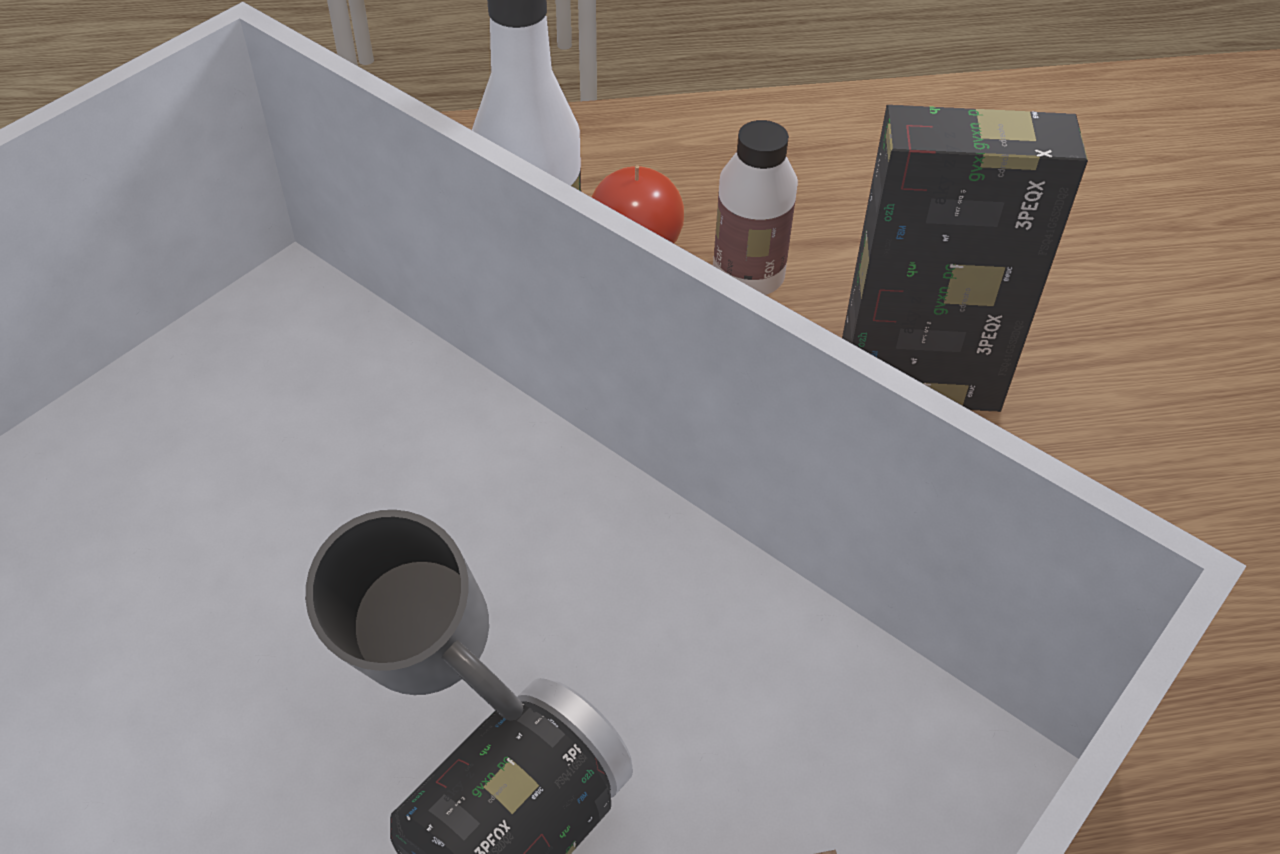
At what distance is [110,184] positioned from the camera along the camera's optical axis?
28.41 inches

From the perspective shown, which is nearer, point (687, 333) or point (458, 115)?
point (687, 333)

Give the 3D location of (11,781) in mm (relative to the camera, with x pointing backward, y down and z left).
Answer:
(-614, 168, 297)

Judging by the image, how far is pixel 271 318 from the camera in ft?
2.673

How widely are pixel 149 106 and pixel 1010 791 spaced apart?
0.575 m

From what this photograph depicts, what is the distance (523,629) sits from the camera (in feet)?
2.204

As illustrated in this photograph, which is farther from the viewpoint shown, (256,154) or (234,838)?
(256,154)

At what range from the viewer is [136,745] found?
62.7cm

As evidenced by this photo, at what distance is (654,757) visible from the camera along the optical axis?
62.7cm

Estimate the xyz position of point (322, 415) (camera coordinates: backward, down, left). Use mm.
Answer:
(-764, -7, 187)

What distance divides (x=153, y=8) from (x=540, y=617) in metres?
2.309

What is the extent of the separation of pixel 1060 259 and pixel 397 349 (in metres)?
0.439

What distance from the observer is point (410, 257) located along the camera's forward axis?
77.0 cm

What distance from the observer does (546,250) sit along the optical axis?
0.670m

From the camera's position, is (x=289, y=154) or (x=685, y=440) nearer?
(x=685, y=440)

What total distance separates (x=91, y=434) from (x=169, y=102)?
19.5cm

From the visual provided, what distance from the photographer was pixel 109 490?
0.726 meters

